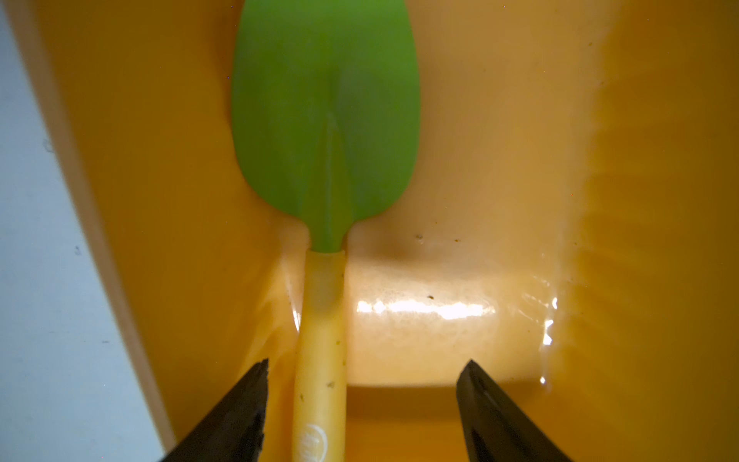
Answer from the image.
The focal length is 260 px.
lateral/vertical alignment correction for the shovel seen at column 325, row 121
[m] 0.014 m to the left, 0.077 m up
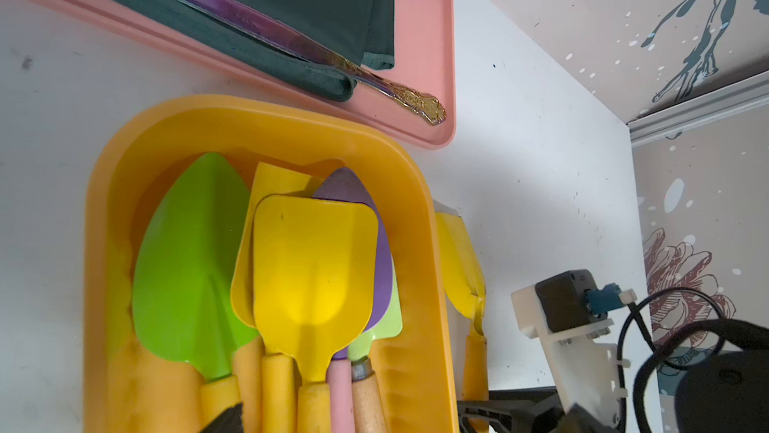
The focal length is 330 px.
lateral/vertical alignment correction for the pink tray seen at column 423, row 28
[m] 0.019 m to the right, 0.114 m up
